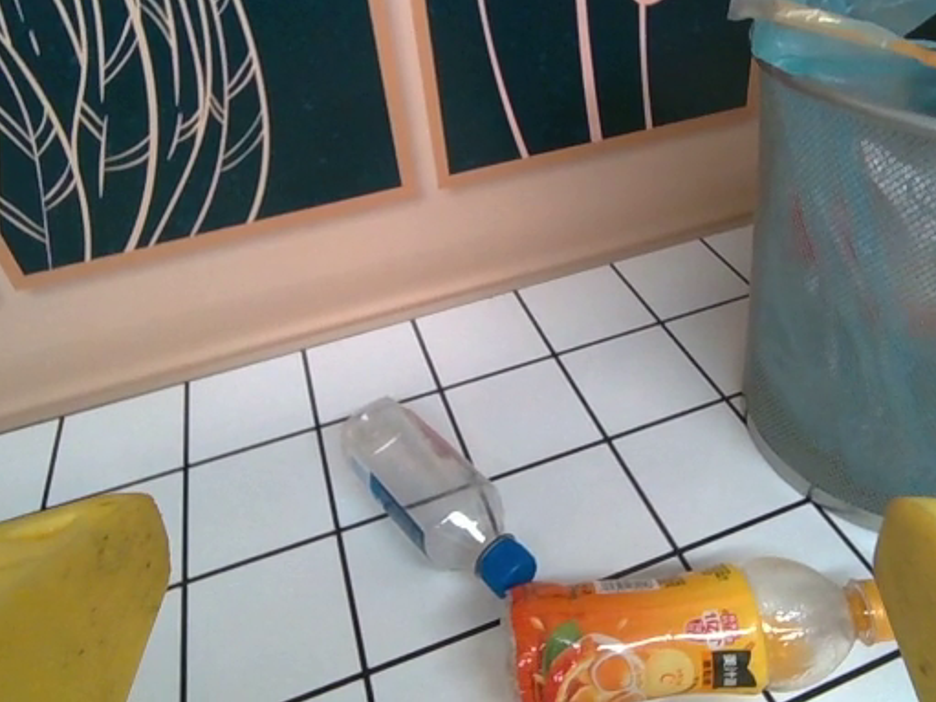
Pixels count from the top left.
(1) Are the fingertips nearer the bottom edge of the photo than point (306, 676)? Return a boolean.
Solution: False.
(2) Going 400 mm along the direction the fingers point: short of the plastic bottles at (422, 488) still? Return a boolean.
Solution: False
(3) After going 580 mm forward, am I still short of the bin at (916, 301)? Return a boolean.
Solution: False
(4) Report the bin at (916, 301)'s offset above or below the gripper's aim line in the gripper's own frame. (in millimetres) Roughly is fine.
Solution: In the tool frame, the vertical correction needed to align with the bin at (916, 301) is 97 mm down.
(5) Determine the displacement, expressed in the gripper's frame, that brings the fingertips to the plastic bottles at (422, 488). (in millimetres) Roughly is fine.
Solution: You'd move 60 mm to the left, 265 mm down and 288 mm forward.
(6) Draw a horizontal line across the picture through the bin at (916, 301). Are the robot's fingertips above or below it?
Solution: In the picture, the robot's fingertips are below the bin at (916, 301).
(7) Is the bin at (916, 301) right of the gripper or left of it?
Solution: Pretty sure it's right.
